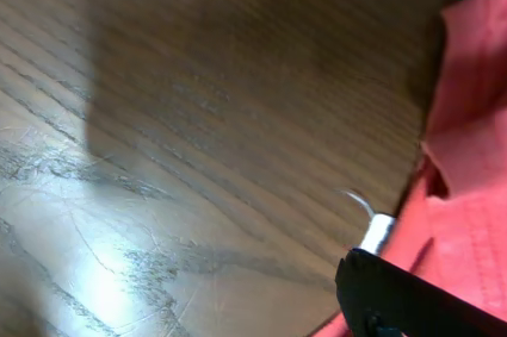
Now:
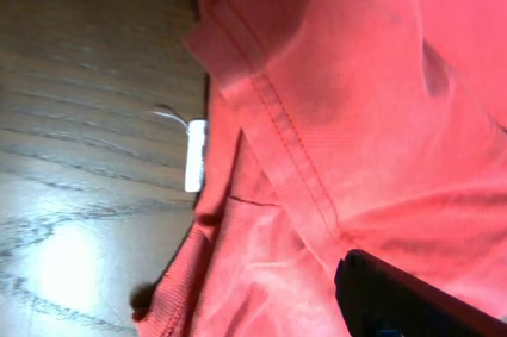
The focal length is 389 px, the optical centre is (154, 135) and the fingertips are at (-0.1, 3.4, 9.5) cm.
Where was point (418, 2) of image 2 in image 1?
out of view
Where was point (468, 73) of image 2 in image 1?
out of view
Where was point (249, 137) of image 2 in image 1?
[440, 250]
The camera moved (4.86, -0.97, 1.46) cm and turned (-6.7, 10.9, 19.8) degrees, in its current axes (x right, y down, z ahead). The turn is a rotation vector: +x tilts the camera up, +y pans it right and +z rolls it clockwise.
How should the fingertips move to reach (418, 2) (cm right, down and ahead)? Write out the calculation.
In image 1: out of view, so can't triangulate
Depth by eye ~ 16.1 cm
Right of the camera ~ 11.1 cm
Down from the camera ~ -5.6 cm
From the fingertips = (right, down, depth) - fingertips = (11.1, -5.6, 16.1) - (-0.1, 3.4, 9.5) = (11.2, -9.0, 6.6) cm
Between the fingers? no
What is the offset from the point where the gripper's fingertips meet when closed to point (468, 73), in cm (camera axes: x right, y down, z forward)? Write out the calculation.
In image 1: out of view, so can't triangulate
Depth by eye ~ 18.0 cm
Right of the camera ~ 14.7 cm
Down from the camera ~ -2.9 cm
From the fingertips = (right, down, depth) - fingertips = (14.7, -2.9, 18.0) - (-0.1, 3.4, 9.5) = (14.8, -6.3, 8.5) cm
Between the fingers? no
